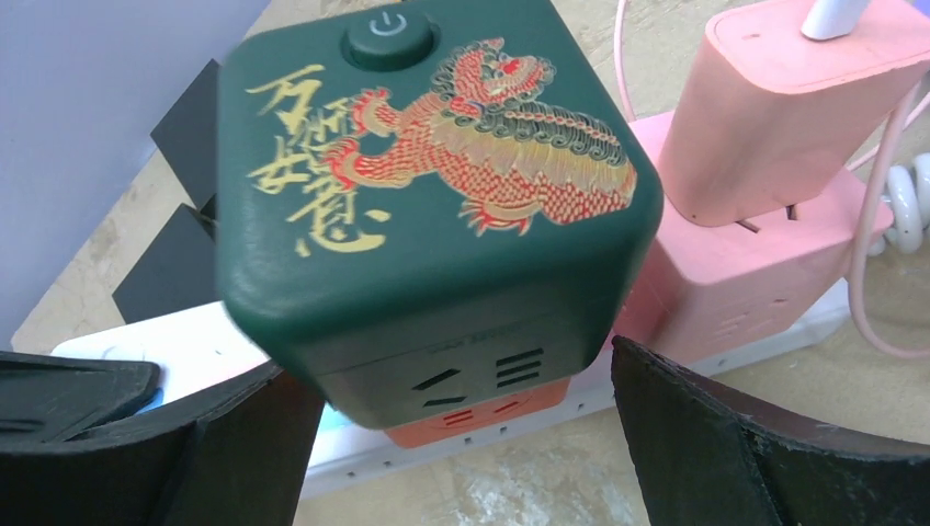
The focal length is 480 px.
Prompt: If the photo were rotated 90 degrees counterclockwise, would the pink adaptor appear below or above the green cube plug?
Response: above

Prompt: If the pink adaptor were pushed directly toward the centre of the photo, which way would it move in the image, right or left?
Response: left

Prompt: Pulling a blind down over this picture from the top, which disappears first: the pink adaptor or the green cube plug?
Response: the pink adaptor

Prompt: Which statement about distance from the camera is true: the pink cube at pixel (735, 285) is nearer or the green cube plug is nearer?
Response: the green cube plug is nearer

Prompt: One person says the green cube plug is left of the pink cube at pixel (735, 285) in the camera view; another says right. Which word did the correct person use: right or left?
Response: left

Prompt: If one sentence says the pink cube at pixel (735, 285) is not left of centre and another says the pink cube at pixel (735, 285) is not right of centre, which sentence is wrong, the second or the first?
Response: the second

